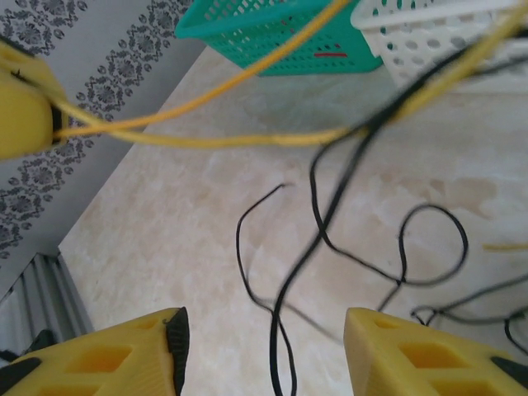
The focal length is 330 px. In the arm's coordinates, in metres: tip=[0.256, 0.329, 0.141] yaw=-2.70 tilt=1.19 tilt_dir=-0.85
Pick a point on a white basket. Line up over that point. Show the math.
White basket: pixel (413, 33)
Spot straight below the gripper: (399, 381)
Error right in the image: about 0.078 m
Error up in the image: about 0.184 m
Image right, in the arm's axes = (cos(yaw), sin(yaw)) = (cos(-2.70), sin(-2.70)) = (-0.904, -0.427)
Image up, in the arm's axes = (-sin(yaw), cos(yaw)) = (0.427, -0.904)
Move = error right * image right + error up * image up = 0.078 * (-0.904, -0.427) + 0.184 * (0.427, -0.904) = (0.008, -0.200) m
Goal = tip + move = (0.256, 0.329) + (0.008, -0.200) = (0.264, 0.129) m
Distance to move = sqrt(0.008^2 + (-0.200)^2) = 0.200 m
Lined up already (within 0.02 m)? 0.200 >= 0.02, so no
